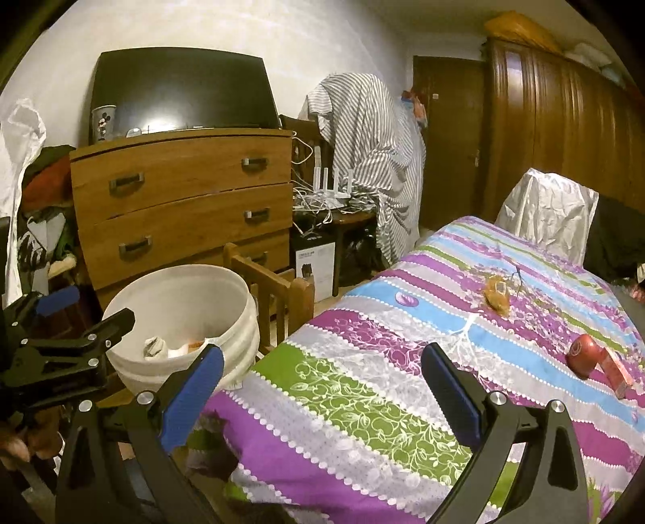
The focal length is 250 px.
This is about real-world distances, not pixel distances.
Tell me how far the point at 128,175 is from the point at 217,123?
0.474m

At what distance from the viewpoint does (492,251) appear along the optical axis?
2.277ft

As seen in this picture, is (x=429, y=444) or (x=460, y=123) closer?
(x=429, y=444)

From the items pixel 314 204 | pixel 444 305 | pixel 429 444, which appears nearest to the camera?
pixel 429 444

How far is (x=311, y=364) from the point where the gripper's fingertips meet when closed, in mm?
148

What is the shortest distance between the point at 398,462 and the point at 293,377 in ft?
0.454

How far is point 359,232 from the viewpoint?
4.284ft

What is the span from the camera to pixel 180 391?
7.0cm

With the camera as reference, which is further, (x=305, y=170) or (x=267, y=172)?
(x=305, y=170)

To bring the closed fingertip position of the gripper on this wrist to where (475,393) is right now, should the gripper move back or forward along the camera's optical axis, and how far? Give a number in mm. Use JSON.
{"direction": "back", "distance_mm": 60}

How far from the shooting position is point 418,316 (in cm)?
36.8

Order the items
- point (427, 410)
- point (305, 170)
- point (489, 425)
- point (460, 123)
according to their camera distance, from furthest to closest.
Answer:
point (460, 123), point (305, 170), point (427, 410), point (489, 425)

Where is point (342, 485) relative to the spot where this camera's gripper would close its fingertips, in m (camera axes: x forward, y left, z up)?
(0.017, -0.015, -0.134)

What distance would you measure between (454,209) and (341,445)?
267.5cm

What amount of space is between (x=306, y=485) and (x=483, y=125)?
9.406 ft

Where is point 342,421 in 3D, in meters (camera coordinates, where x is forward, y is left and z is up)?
(0.200, -0.019, -0.134)

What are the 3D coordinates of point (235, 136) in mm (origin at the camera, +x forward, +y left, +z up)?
(674, 278, 450)

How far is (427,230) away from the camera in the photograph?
2.519 metres

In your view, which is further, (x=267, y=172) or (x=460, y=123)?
(x=460, y=123)

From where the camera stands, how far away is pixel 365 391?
23.5 cm

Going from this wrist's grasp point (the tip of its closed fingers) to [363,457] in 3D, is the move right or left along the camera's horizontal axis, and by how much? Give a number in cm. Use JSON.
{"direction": "right", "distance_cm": 3.5}

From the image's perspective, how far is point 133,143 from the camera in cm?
44.2

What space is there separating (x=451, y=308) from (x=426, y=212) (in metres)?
2.429

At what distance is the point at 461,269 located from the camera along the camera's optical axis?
54.6cm

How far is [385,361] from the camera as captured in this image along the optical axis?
0.276 metres

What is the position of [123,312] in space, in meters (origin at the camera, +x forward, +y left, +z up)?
(0.133, 0.140, -0.026)

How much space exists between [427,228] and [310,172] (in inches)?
68.06
